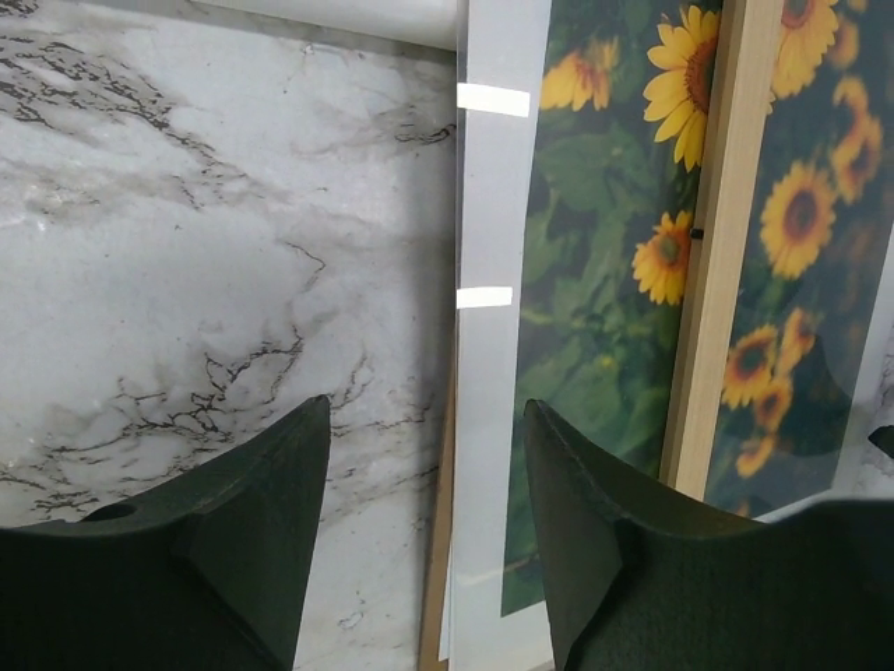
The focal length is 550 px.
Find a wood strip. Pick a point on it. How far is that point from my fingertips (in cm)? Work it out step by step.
Where the fingertips would meet: pixel (426, 411), depth ≈ 14.9 cm
Wood strip: pixel (749, 24), depth ≈ 19.9 cm
Forward = object depth - fingertip depth = 19.9 - 14.9 = 5.0 cm
Right of the fingertips ≈ 11.6 cm
Down from the fingertips ≈ -13.6 cm
Straight-line distance = sqrt(forward^2 + right^2 + down^2) = sqrt(5.0^2 + 11.6^2 + (-13.6)^2) = 18.6 cm
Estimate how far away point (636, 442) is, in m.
0.25
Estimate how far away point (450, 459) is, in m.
0.21
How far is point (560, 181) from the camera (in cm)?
19.5
